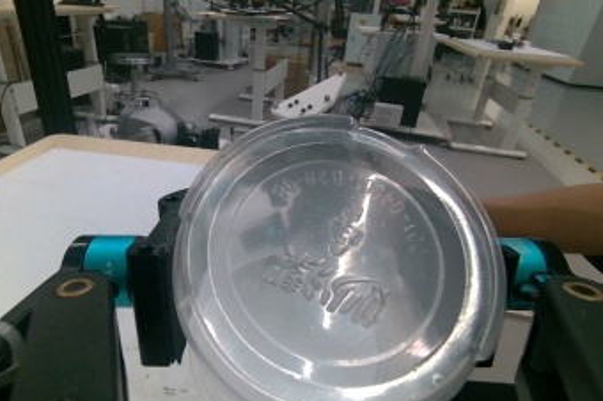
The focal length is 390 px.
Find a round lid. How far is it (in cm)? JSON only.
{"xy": [339, 272], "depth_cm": 8.6}
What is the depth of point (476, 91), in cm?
343.4
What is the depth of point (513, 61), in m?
2.509
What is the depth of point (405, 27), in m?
3.079
